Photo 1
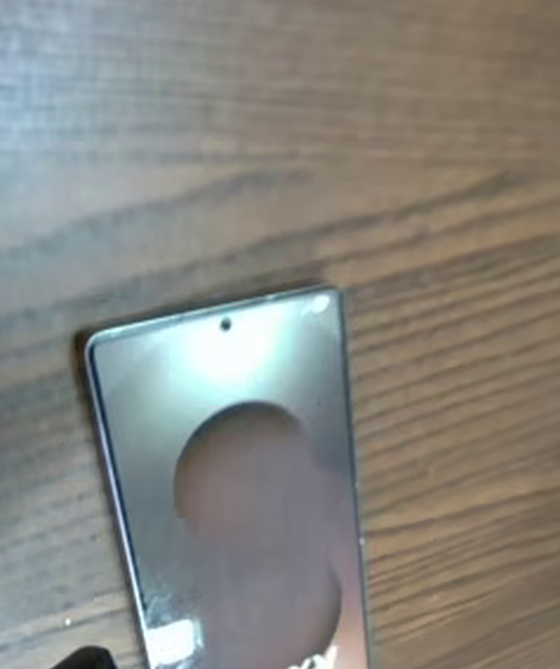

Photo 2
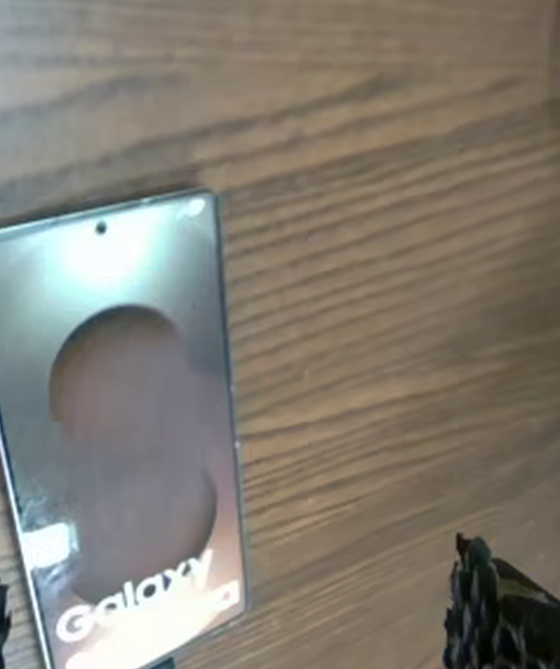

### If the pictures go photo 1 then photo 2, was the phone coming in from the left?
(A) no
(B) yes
(A)

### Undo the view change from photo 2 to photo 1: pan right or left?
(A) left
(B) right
(B)

